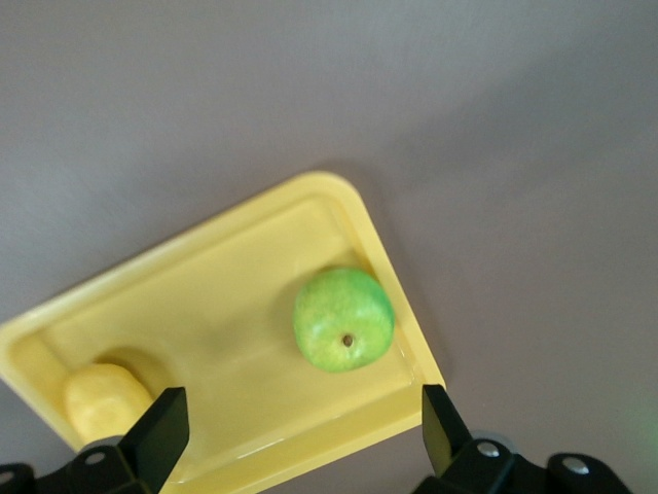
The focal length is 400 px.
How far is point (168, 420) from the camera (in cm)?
13.1
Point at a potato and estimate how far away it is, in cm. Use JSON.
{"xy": [103, 400], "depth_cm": 32.4}
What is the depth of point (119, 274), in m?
0.317
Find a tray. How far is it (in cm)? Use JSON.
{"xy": [206, 298], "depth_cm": 34.9}
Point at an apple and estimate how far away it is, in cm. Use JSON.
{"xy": [343, 320], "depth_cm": 30.7}
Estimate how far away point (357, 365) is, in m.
0.319
